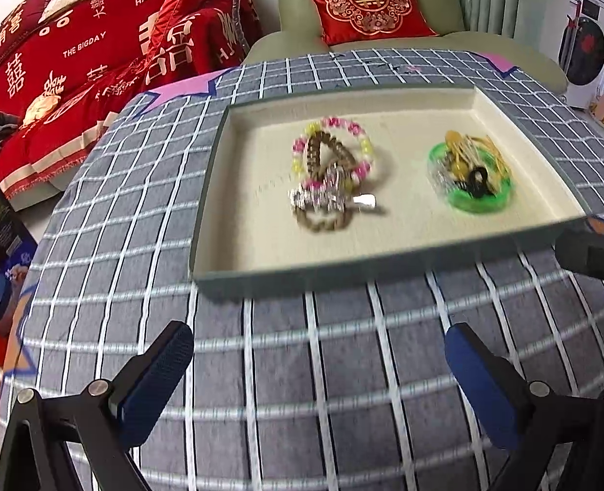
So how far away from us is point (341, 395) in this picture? 14.6 centimeters
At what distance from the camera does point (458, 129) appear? 27.0 centimeters
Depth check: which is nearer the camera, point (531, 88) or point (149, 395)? point (149, 395)
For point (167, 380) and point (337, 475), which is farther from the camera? point (337, 475)
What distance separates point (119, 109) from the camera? 80.5 centimeters
